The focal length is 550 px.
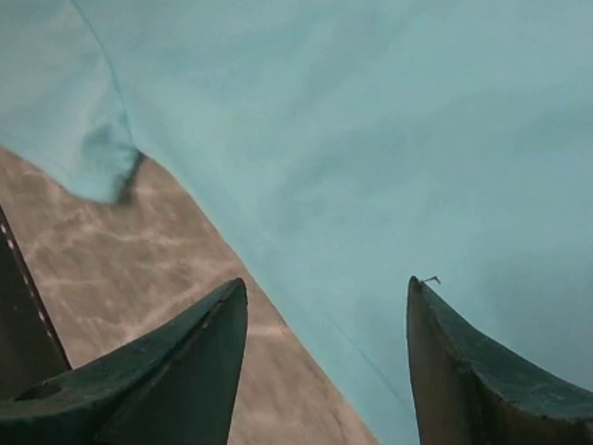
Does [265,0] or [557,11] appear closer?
[557,11]

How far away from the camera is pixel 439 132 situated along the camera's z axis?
0.812 ft

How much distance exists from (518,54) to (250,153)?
140 millimetres

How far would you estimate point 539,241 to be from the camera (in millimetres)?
235

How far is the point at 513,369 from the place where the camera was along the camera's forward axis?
0.273 feet

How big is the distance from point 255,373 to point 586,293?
17.8 cm

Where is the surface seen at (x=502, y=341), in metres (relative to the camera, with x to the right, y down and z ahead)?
(0.096, 0.056, 0.247)

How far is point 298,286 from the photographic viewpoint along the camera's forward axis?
0.29 metres

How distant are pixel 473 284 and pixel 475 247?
18 millimetres

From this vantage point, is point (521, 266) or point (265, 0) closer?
point (521, 266)

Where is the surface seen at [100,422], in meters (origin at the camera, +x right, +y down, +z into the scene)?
(-0.023, 0.023, 0.065)

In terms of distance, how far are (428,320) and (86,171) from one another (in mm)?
264

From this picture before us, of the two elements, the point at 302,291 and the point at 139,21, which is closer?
the point at 302,291

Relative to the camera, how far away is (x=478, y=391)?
74 millimetres

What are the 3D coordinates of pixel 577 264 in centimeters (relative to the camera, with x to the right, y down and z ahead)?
(12.3, 1.8, 22.9)

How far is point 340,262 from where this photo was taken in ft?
0.91

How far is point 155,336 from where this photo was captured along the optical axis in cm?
10.5

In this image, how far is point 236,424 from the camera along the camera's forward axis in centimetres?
31.7

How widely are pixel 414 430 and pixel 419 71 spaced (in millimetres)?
176

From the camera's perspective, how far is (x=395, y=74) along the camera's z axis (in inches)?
9.96

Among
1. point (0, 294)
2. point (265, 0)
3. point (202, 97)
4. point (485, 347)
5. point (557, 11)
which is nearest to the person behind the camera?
point (485, 347)

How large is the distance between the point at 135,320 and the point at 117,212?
0.07 meters

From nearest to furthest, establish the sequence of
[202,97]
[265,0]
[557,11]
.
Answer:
[557,11]
[265,0]
[202,97]
